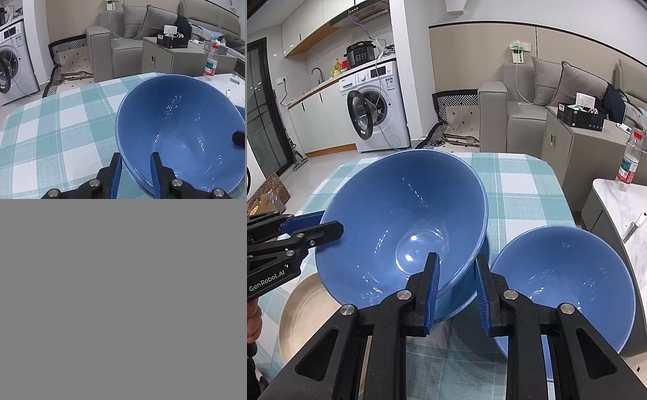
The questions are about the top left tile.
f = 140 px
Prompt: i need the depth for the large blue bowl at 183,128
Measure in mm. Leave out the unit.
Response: 198

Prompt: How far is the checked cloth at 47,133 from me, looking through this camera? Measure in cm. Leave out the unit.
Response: 32

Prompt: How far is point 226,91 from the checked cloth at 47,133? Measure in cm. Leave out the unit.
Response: 84

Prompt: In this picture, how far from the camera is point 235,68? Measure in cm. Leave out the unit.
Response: 118

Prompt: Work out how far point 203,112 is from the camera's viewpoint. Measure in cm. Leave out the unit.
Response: 19

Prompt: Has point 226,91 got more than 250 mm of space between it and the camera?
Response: yes

